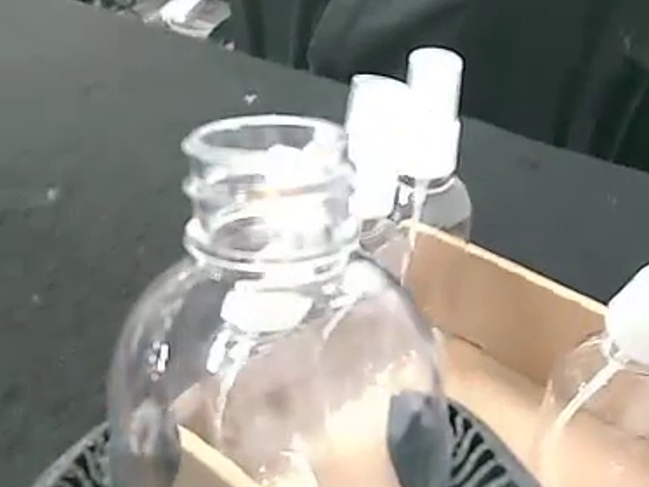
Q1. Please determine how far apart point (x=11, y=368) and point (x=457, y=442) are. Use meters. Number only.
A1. 0.267

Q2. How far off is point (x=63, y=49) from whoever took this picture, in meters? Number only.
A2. 0.533

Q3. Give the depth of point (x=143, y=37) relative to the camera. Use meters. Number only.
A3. 0.544

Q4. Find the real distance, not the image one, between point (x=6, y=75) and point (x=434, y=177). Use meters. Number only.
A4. 0.350

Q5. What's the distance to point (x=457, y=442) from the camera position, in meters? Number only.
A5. 0.108

